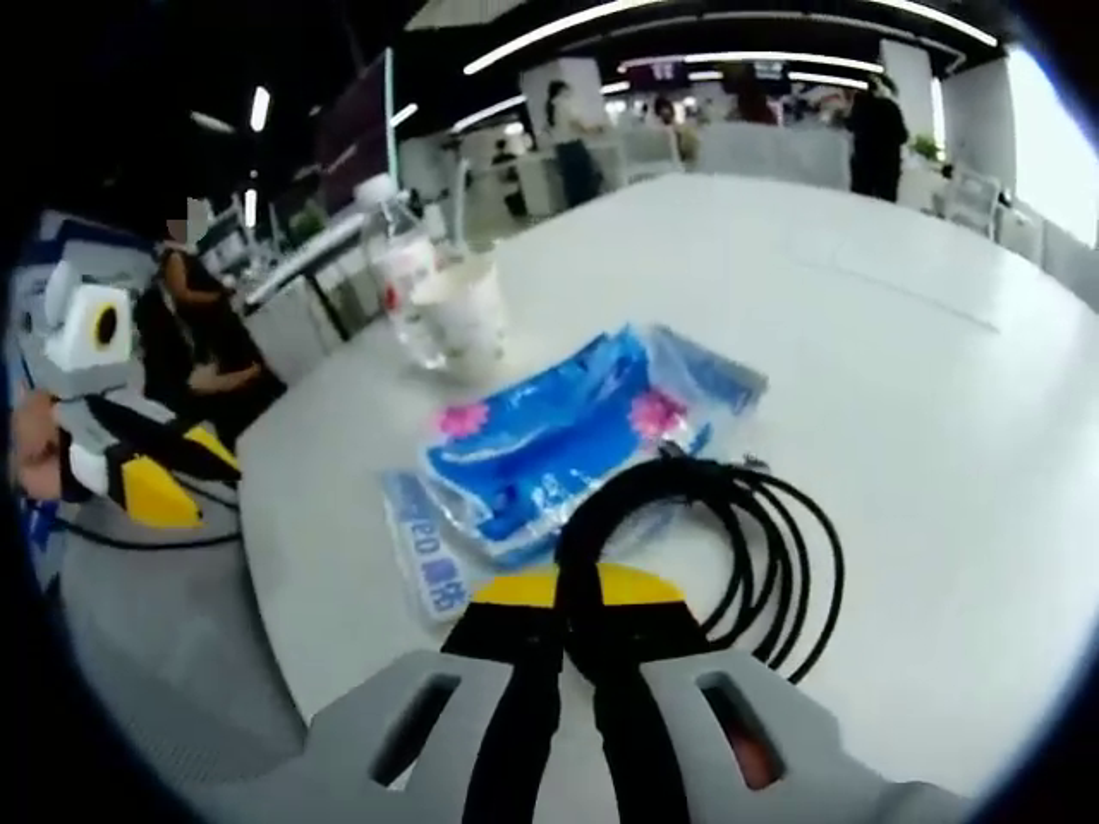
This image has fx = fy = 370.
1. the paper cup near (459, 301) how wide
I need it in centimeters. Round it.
Around 5 centimeters, I'd say.
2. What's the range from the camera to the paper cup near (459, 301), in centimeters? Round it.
Estimated at 22 centimeters.
